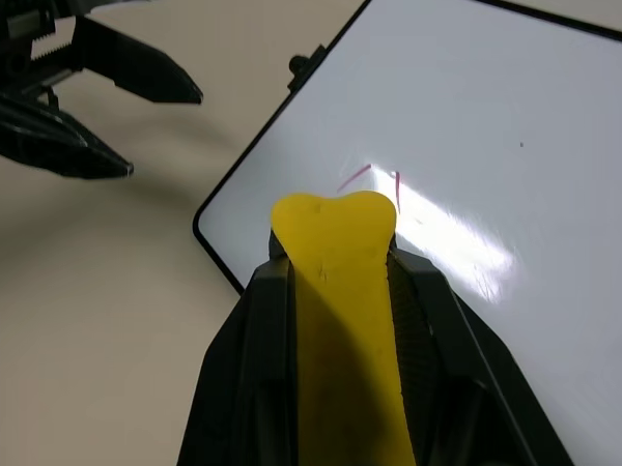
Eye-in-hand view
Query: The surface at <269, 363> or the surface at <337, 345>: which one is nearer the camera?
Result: It looks like the surface at <269, 363> is nearer.
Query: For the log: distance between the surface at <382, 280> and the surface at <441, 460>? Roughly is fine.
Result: Best guess: 39 millimeters.
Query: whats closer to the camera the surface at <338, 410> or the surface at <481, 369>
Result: The surface at <481, 369> is nearer.
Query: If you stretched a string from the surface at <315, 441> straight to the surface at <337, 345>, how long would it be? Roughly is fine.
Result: About 20 millimeters, straight-line.
